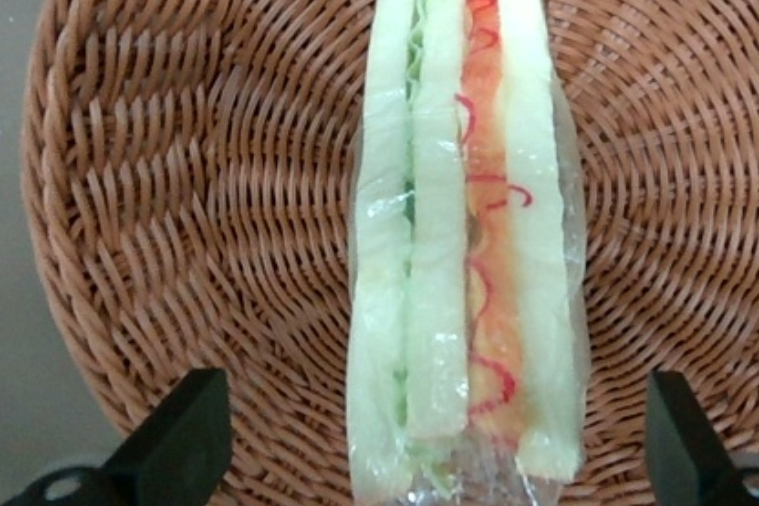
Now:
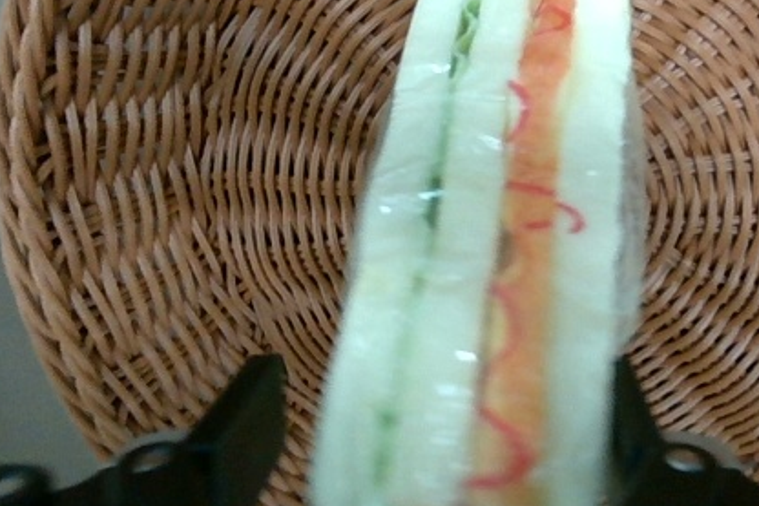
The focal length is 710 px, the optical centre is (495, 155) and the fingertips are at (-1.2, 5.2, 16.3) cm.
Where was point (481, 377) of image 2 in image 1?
[468, 329]
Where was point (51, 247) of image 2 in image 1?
[90, 293]
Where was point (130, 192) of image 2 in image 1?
[150, 238]
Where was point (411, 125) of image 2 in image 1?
[381, 143]
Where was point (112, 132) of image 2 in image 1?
[128, 188]
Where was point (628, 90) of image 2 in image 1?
[553, 86]
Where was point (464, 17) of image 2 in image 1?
[411, 48]
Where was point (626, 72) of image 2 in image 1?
[549, 72]
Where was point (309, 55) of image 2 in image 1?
[286, 99]
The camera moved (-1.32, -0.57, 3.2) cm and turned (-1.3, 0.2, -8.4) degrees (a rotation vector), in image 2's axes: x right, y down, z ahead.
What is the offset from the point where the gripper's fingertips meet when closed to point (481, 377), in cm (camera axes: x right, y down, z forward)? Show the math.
Match in image 1: (468, 329)
Lens distortion: small
Corrected for the turn = (468, 329) rotated by (1.3, -0.2, 8.4) degrees = (442, 306)
Parallax in y = 306 − 377 = -71 px
Pixels from centre = 306 − 155 = 151 px
Depth = (focal length × move down − pixels from centre × move ahead) ÷ parallax = (710 × (-0.57) − 151 × 3.2) ÷ (-71) = (-404.7 − 483.2) ÷ (-71) = -887.9 ÷ (-71) = 12.5 cm
Right of the camera = (x − centre x) × depth ÷ focal length = (481 − 495) × 12.5 ÷ 710 = -0.2 cm
Down from the camera = (y − centre y) × depth ÷ focal length = (377 − 155) × 12.5 ÷ 710 = 3.9 cm
From the fingertips = (right, down, depth) − fingertips = (-0.2, 3.9, 12.5) − (-1.2, 5.2, 16.3) = (1.0, -1.3, -3.8) cm
Is that point where the fingertips would close? no
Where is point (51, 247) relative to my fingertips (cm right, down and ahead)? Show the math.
Match in image 1: (90, 293)
Lens distortion: small
Corrected for the turn = (90, 293) rotated by (1.3, -0.2, 8.4) degrees = (73, 216)
Parallax in y = 216 − 247 = -31 px
Pixels from centre = 216 − 155 = 61 px
Depth = (focal length × move down − pixels from centre × move ahead) ÷ parallax = (710 × (-0.57) − 61 × 3.2) ÷ (-31) = (-404.7 − 195.2) ÷ (-31) = -599.9 ÷ (-31) = 19.4 cm
Right of the camera = (x − centre x) × depth ÷ focal length = (51 − 495) × 19.4 ÷ 710 = -12.1 cm
Down from the camera = (y − centre y) × depth ÷ focal length = (247 − 155) × 19.4 ÷ 710 = 2.5 cm
From the fingertips = (right, down, depth) − fingertips = (-12.1, 2.5, 19.4) − (-1.2, 5.2, 16.3) = (-10.9, -2.7, 3.1) cm
Is that point where the fingertips would close? no
